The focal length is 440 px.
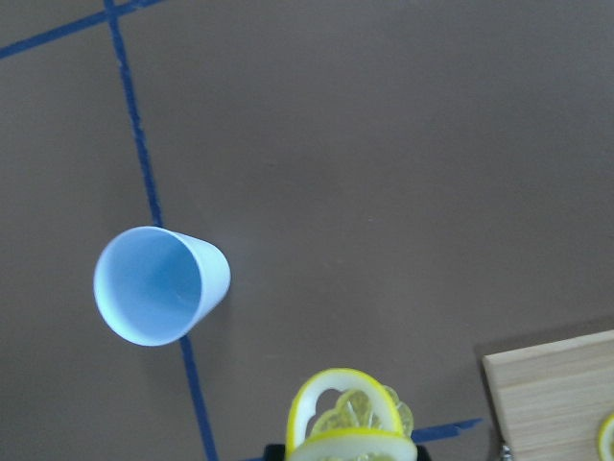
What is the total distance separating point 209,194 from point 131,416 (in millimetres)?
201

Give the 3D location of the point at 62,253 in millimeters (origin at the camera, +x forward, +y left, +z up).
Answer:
(392, 217, -21)

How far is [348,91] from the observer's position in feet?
1.161

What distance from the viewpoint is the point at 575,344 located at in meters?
0.312

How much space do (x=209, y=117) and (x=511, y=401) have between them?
1.047ft

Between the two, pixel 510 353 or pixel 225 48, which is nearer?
pixel 510 353

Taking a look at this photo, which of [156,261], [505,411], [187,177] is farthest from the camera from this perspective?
[187,177]

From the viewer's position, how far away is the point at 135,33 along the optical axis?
383 mm

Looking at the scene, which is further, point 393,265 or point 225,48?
point 225,48

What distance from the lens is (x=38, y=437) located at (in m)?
0.392

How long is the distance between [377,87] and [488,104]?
85 millimetres

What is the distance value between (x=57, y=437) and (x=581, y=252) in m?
0.459

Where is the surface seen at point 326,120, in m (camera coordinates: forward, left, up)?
(0.356, -0.015, 0.087)

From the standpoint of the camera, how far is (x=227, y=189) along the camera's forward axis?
0.369m

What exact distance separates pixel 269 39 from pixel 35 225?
26.3 centimetres

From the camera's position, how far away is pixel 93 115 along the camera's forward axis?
0.388 meters

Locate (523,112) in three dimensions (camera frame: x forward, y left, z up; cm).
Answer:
(33.3, -16.2, 8.7)

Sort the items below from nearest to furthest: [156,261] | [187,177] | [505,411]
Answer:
[505,411], [156,261], [187,177]

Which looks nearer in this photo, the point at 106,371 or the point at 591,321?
the point at 591,321

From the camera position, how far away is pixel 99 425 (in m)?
0.383

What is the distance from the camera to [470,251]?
0.338 metres

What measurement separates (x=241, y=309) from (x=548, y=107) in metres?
0.284

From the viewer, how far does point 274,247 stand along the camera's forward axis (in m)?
0.362
